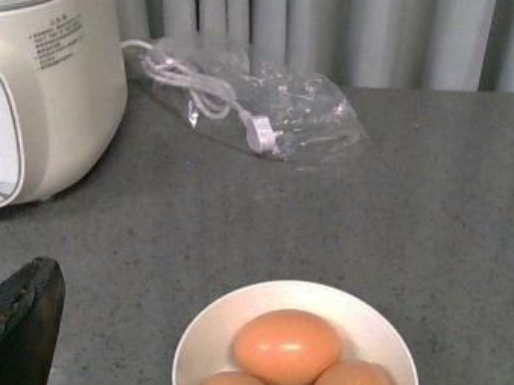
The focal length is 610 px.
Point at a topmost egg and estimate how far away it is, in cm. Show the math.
Pixel: (286, 347)
Edge pixels: (256, 316), (317, 378)
Size in the image = sqrt((317 - 256)^2 + (378 - 316)^2) = 87 px
Real size: about 4.5 cm
Depth = focal length * real size / size in the image = 610 * 4.5 / 87 = 31.6 cm
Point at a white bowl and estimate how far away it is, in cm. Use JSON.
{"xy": [377, 337], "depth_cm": 31.6}
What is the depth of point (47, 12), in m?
0.392
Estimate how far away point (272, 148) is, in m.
0.531
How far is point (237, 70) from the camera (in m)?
0.623
